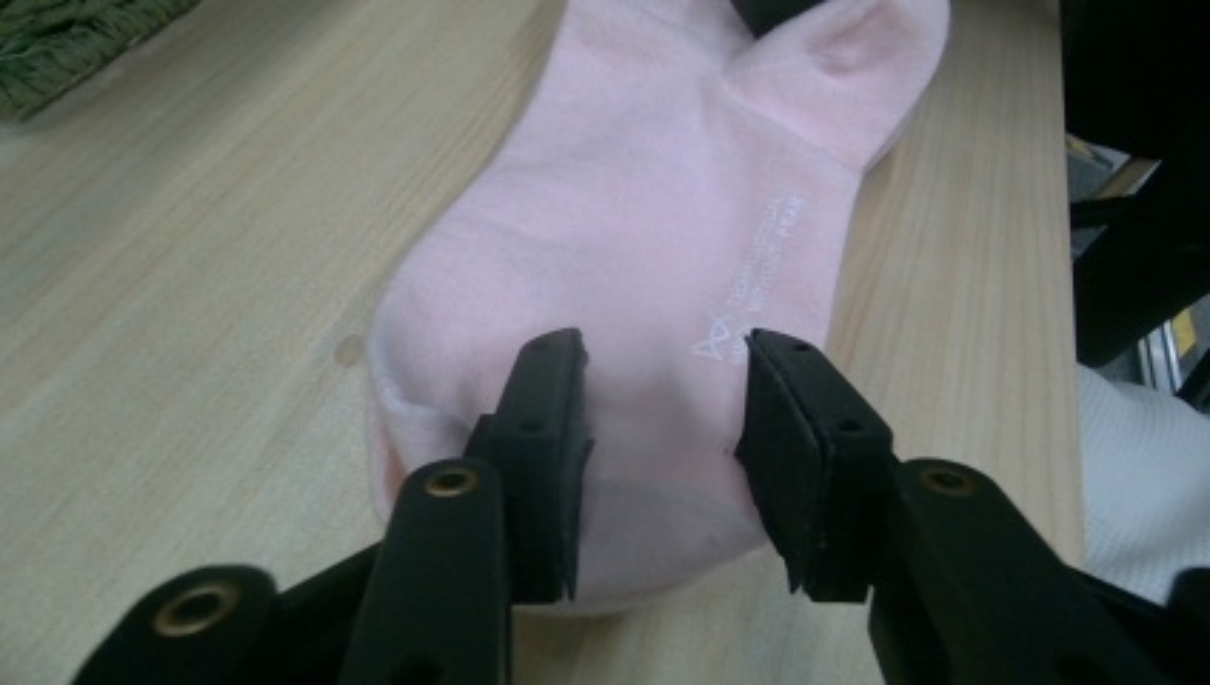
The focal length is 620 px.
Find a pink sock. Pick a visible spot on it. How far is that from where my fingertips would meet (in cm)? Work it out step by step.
Where the fingertips would meet: pixel (658, 383), depth ≈ 11.4 cm
Pink sock: pixel (643, 229), depth ≈ 11.7 cm
Ahead = object depth − fingertip depth = 11.7 − 11.4 = 0.3 cm
Right of the fingertips ≈ -0.3 cm
Down from the fingertips ≈ -2.9 cm
Total distance = √(ahead² + right² + down²) = √(0.3² + (-0.3)² + (-2.9)²) = 2.9 cm
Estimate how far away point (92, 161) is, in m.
0.12
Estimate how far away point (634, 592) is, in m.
0.10
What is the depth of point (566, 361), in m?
0.09
